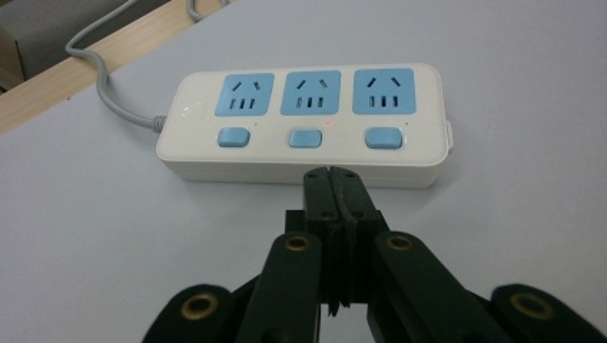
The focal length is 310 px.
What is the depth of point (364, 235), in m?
0.078
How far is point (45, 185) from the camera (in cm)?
22.6
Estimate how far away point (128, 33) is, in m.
0.341
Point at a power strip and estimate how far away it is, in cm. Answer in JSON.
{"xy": [308, 122], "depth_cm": 17.7}
